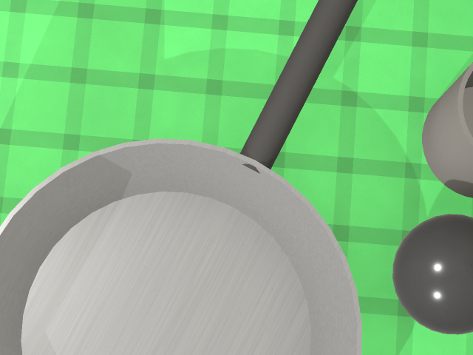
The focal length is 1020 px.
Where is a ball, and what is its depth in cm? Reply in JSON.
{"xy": [437, 274], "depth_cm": 60.0}
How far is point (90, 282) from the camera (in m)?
0.66
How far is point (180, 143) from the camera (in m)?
0.63
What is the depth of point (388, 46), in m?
0.69
